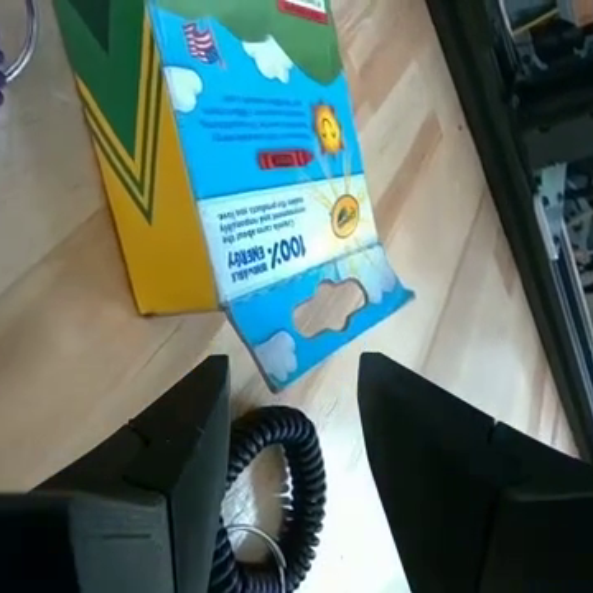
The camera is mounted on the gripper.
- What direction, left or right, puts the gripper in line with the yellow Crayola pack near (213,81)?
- My answer: left.
